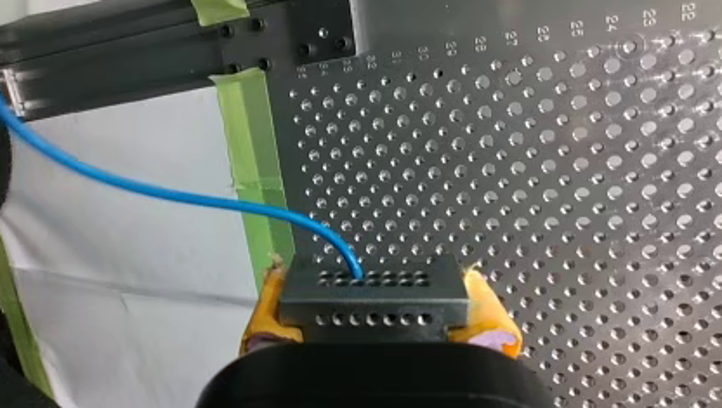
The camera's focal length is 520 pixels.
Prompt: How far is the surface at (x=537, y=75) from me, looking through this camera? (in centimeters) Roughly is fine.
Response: It's roughly 34 centimeters from the lens.

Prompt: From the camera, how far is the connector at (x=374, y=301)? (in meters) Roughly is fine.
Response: It's about 0.11 meters away.

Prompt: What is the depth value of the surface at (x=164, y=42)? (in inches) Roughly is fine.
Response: It's 18 inches away.

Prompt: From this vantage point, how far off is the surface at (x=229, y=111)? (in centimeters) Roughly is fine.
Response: I'd say 45 centimeters.

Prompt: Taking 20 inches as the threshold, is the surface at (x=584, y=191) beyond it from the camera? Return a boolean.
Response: False

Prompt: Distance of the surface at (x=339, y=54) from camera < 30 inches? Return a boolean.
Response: True

